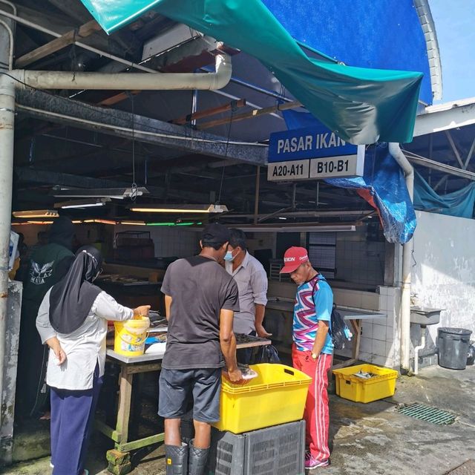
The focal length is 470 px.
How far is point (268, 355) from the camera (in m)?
5.32
